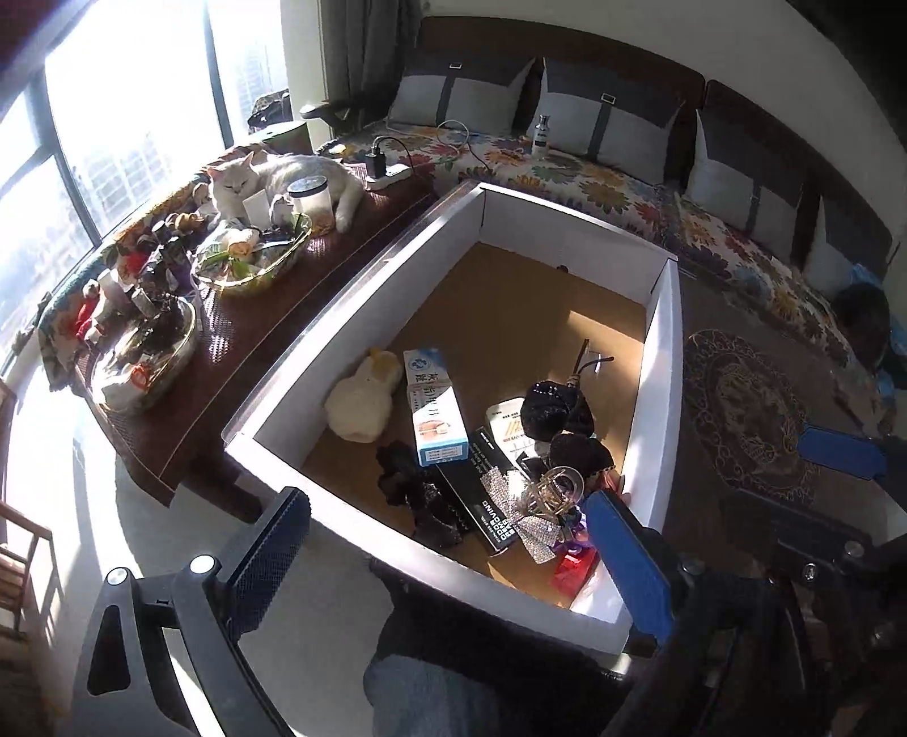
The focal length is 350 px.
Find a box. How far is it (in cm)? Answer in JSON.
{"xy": [442, 441], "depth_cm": 27.8}
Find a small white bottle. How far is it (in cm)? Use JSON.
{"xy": [539, 142], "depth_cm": 91.6}
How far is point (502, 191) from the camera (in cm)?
44.9
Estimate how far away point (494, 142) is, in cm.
105.2
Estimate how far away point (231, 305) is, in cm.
55.1
